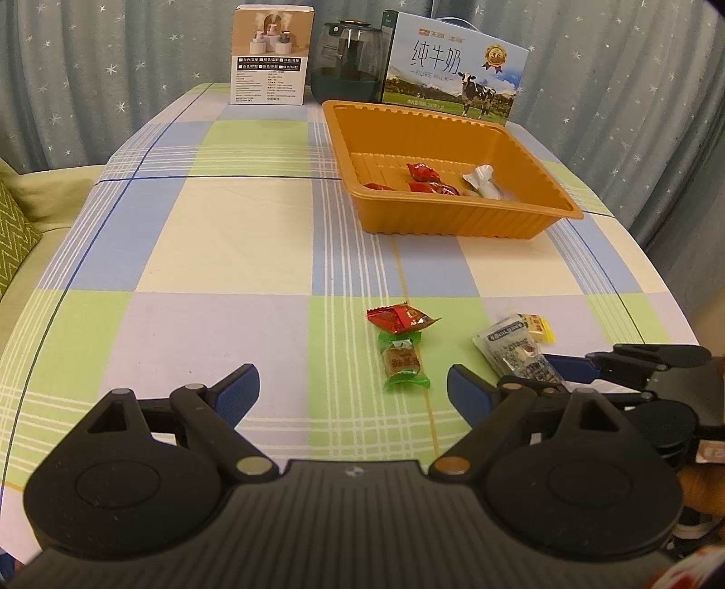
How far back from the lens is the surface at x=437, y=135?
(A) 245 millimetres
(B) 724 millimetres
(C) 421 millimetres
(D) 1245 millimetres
C
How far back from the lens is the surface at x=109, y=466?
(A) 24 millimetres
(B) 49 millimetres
B
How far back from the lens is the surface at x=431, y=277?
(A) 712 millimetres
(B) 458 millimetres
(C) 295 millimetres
C
